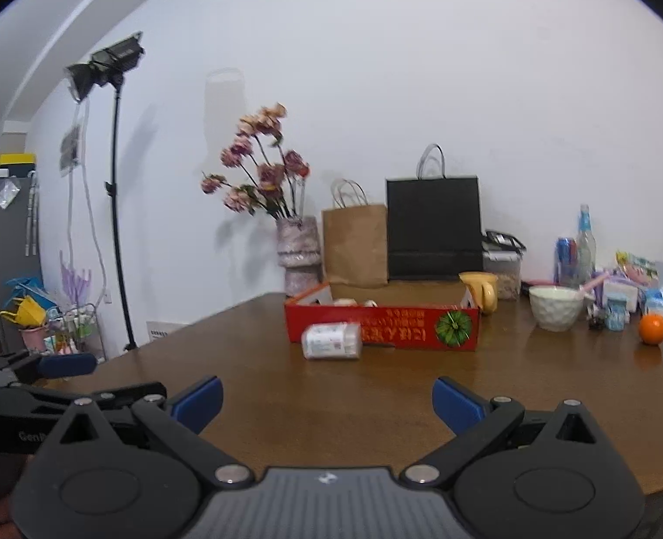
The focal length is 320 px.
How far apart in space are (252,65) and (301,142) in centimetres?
42.4

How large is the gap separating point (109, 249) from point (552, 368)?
1.912 m

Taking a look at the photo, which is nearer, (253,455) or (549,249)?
(253,455)

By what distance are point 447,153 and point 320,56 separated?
554 mm

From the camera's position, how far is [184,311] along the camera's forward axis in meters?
1.315

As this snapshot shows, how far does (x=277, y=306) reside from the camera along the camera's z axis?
86.5 cm

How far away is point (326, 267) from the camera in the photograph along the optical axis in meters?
0.993

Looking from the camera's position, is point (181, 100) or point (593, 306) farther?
point (181, 100)

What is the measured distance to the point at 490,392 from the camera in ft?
1.089

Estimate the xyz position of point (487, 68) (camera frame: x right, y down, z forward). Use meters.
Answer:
(0.476, -0.639, 0.776)

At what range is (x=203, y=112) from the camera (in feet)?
3.772

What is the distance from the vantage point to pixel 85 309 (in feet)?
5.177

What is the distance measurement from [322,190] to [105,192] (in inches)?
50.92

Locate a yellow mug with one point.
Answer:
(480, 291)

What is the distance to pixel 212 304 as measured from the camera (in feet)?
4.105

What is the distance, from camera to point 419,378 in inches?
15.45

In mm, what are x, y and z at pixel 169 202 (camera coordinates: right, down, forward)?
(-698, -306, 1266)

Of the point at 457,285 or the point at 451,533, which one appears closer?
the point at 451,533
